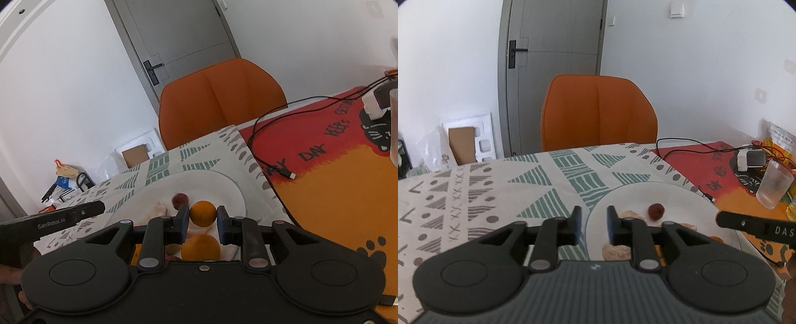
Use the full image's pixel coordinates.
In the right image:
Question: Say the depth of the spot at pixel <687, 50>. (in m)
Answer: 0.714 meters

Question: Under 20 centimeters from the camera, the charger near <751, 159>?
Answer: no

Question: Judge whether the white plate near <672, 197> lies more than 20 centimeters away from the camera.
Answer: yes

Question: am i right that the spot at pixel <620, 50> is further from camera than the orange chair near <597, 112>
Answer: yes

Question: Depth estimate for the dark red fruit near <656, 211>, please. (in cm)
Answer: 23.9 centimeters

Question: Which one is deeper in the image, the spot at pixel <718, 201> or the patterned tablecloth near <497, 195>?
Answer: the spot at pixel <718, 201>

